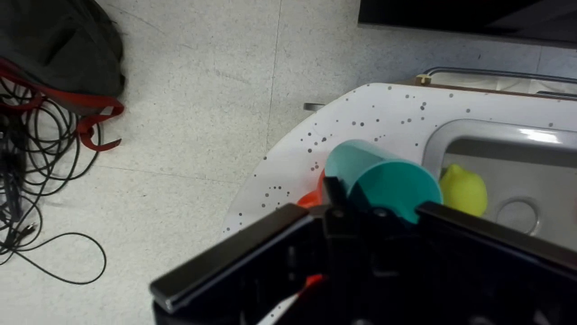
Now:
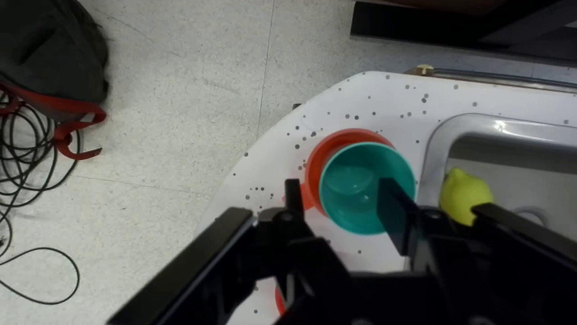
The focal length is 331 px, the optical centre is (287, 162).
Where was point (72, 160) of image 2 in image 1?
[94, 151]
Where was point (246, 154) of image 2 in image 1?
[265, 158]
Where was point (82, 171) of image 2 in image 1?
[103, 161]
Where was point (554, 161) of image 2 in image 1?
[544, 156]
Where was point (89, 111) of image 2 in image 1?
[107, 105]
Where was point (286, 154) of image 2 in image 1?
[300, 157]
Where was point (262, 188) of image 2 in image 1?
[279, 187]
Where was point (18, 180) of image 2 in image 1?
[45, 171]
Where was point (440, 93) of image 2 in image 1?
[437, 101]
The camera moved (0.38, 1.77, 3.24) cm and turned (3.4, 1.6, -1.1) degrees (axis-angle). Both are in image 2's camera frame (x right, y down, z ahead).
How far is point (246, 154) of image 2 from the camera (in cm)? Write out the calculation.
In image 1: (265, 158)
Lens distortion: small
Corrected for the turn = (265, 158) rotated by (-3.4, -1.6, 1.1) degrees = (256, 177)
Parallax in y = 177 - 154 = 23 px
Pixels from centre = 177 - 162 = 15 px
Depth = (focal length × move down - pixels from centre × move ahead) / parallax = (331 × 1.77 - 15 × 3.24) / 23 = (585.87 - 48.6) / 23 = 537.27 / 23 = 23.4 cm
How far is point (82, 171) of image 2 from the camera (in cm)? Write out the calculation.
In image 1: (103, 161)
Lens distortion: small
Corrected for the turn = (103, 161) rotated by (-3.4, -1.6, 1.1) degrees = (90, 177)
Parallax in x = 90 - 82 = 8 px, too small to triangulate
Depth by eye ≈ 82.2 cm
